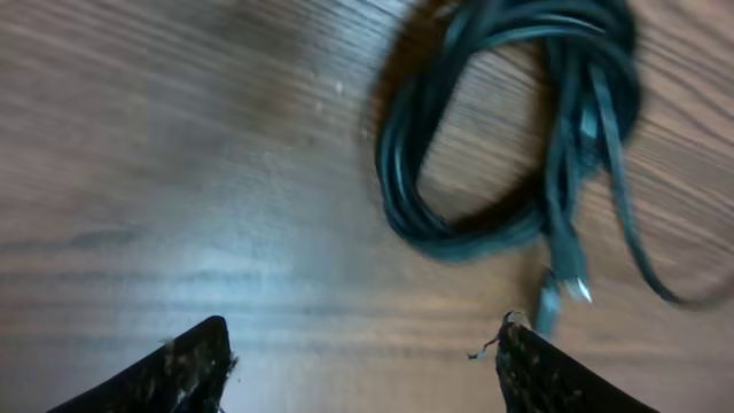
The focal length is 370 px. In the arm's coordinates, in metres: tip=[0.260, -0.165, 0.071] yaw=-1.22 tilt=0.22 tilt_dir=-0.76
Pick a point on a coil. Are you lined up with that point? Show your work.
Coil: at (505, 126)
Going straight down, the gripper lands at: (333, 225)
Gap right in the picture ≈ 0.073 m
Gap up in the picture ≈ 0.042 m
Picture right, in the arm's axes = (cos(yaw), sin(yaw)) = (cos(-1.22), sin(-1.22)) = (0.344, -0.939)
Picture up, in the arm's axes = (-sin(yaw), cos(yaw)) = (0.939, 0.344)
Move = gap right · picture right + gap up · picture up = 0.073 · (0.344, -0.939) + 0.042 · (0.939, 0.344) = (0.065, -0.054) m
Target = tip + move = (0.260, -0.165) + (0.065, -0.054) = (0.325, -0.219) m
Distance to move = √(0.065² + (-0.054)²) = 0.085 m
Lined up (within 0.02 m)? 0.085 ≥ 0.02, so no
